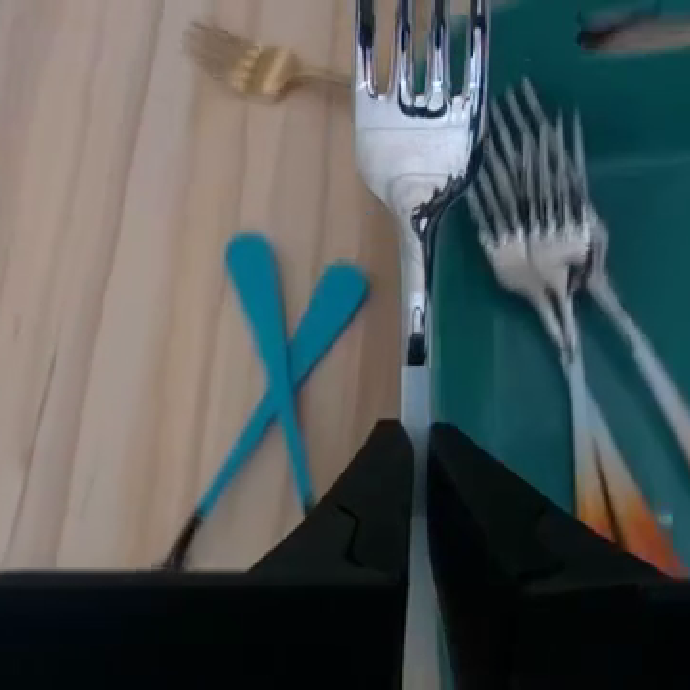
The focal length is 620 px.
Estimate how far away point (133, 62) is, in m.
0.29
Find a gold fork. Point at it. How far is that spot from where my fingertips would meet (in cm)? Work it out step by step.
Where the fingertips would meet: pixel (427, 459), depth ≈ 11.0 cm
Gold fork: pixel (261, 69), depth ≈ 27.8 cm
Ahead = object depth − fingertip depth = 27.8 − 11.0 = 16.8 cm
Right of the fingertips ≈ -5.9 cm
Down from the fingertips ≈ -14.5 cm
Straight-line distance = √(ahead² + right² + down²) = √(16.8² + (-5.9)² + (-14.5)²) = 23.0 cm
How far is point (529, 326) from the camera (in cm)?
22.7
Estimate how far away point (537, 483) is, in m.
0.22
